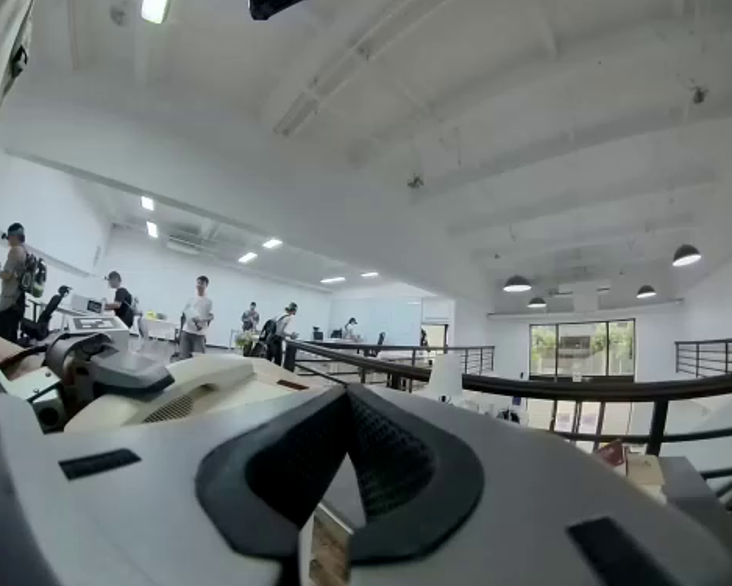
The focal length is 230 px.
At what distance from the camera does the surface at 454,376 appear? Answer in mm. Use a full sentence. The surface at 454,376 has a depth from the camera of 1006 mm.
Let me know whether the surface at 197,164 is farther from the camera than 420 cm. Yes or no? no
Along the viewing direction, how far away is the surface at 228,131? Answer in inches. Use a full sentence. Measured from the camera, the surface at 228,131 is 82.1 in away.
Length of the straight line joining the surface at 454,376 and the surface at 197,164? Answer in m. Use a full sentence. From the surface at 454,376 to the surface at 197,164 it is 2.910 m.
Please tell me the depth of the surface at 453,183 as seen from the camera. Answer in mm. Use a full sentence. In this image, the depth of the surface at 453,183 is roughly 3490 mm.
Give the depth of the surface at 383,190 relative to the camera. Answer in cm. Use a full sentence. From the lens, the surface at 383,190 is about 369.1 cm away.
